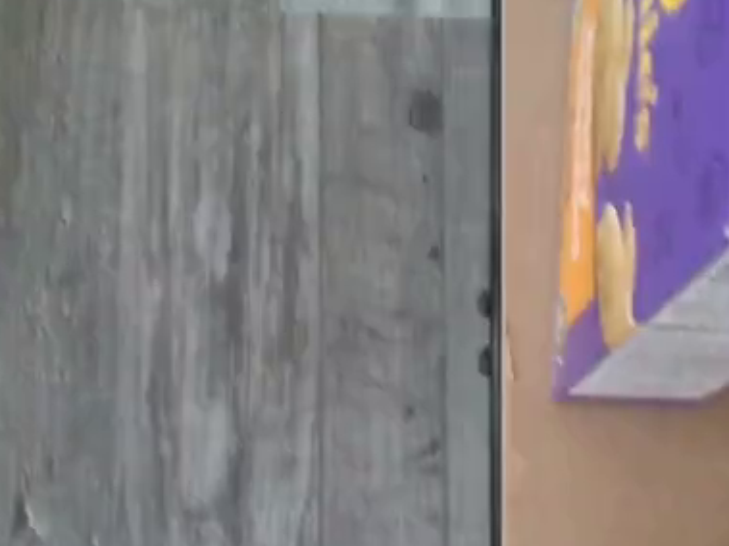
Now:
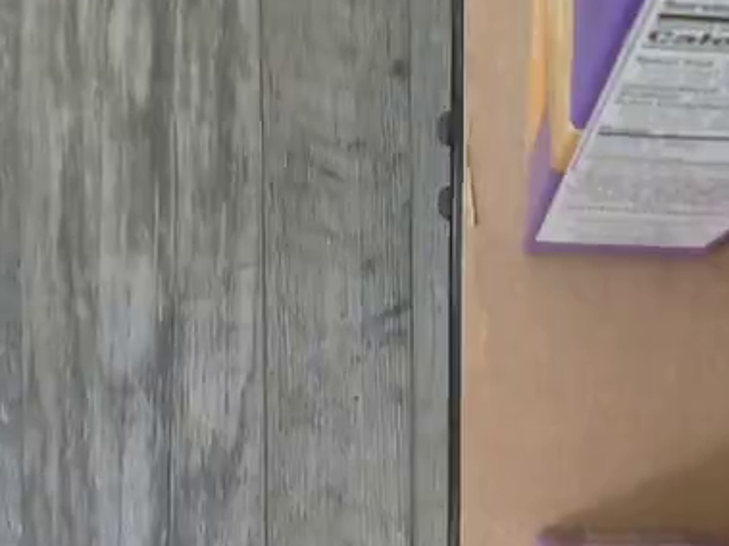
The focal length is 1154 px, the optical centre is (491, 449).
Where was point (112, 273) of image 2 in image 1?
[192, 419]
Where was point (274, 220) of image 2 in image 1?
[329, 373]
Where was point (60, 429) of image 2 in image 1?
out of view
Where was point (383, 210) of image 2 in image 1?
[421, 365]
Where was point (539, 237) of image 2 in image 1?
[572, 391]
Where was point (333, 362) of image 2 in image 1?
[378, 491]
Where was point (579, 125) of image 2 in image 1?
[640, 322]
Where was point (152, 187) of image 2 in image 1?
[228, 347]
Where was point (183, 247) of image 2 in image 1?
[253, 396]
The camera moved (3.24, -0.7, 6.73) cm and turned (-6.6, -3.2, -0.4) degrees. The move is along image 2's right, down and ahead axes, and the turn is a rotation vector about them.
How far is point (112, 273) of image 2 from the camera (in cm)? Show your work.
Match in image 1: (192, 419)
Lens distortion: small
Without the rotation = (192, 419) rotated by (6.6, 3.2, 0.4) degrees = (258, 284)
Shift in x = 258 - 112 = 146 px
Pixels from centre = 258 - 491 = -233 px
Depth = (focal length · move right - pixels from centre · move ahead) / shift = (1154 · 3.24 - (-233) · 6.73) / 146 = (3738.96 - (-1568.09)) / 146 = 5307.05 / 146 = 36.3 cm
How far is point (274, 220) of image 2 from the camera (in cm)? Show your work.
Match in image 1: (329, 373)
Lens distortion: small
Without the rotation = (329, 373) rotated by (6.6, 3.2, 0.4) degrees = (393, 238)
Shift in x = 393 - 274 = 119 px
Pixels from centre = 393 - 491 = -98 px
Depth = (focal length · move right - pixels from centre · move ahead) / shift = (1154 · 3.24 - (-98) · 6.73) / 119 = (3738.96 - (-659.54)) / 119 = 4398.5 / 119 = 37.0 cm
